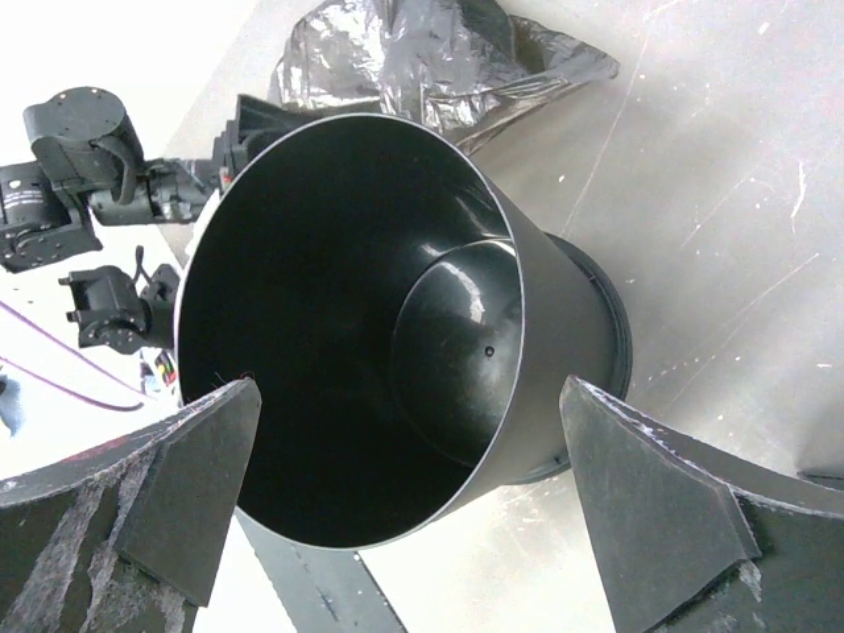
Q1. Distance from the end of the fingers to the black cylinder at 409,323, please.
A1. 13.9in

